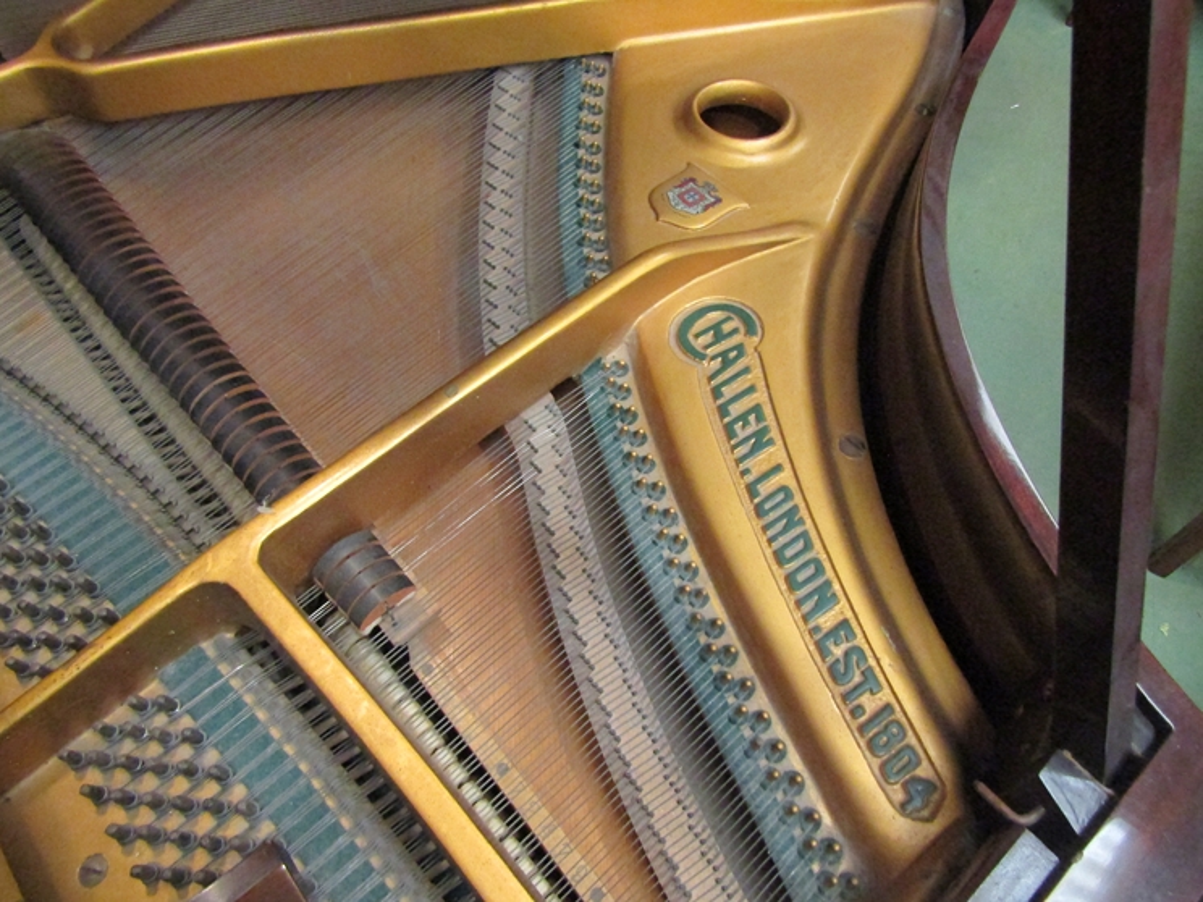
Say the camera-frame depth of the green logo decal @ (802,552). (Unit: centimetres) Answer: The depth is 71.4 cm.
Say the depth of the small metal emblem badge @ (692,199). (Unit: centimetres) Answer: The depth is 81.6 cm.
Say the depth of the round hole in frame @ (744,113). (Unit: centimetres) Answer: The depth is 89.3 cm.
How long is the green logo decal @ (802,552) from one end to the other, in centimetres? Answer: close to 27.1 cm
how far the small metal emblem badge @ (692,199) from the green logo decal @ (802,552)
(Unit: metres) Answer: Approximately 0.219 m.
